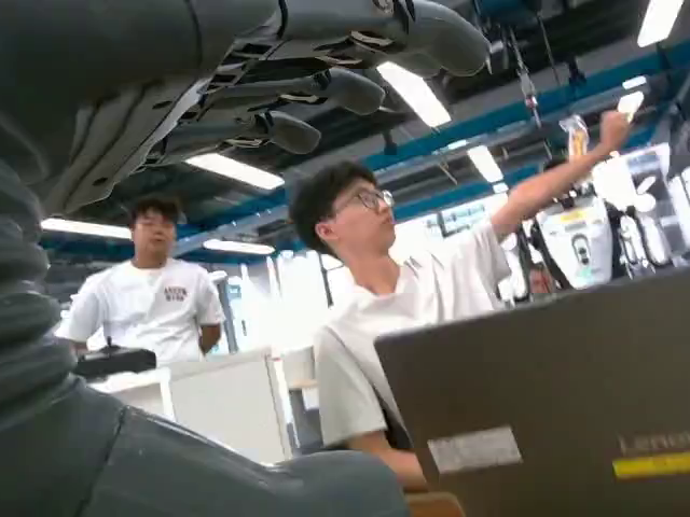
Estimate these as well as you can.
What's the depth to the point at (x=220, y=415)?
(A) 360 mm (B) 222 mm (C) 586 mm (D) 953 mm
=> (C) 586 mm
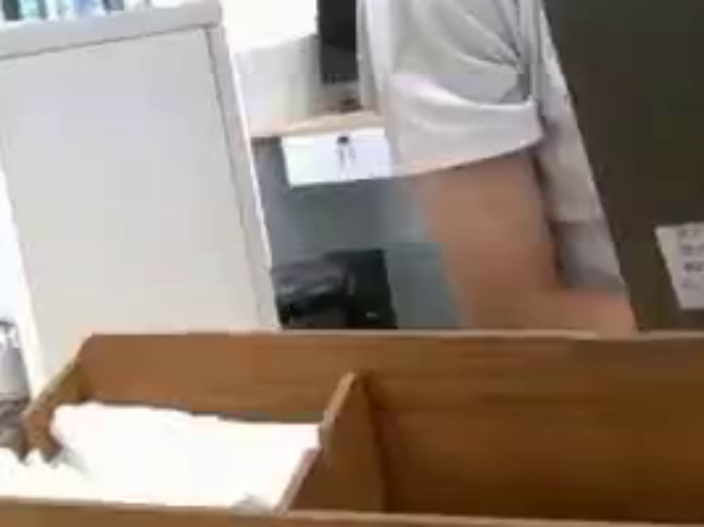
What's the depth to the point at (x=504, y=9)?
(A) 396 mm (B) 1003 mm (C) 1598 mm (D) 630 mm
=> (D) 630 mm
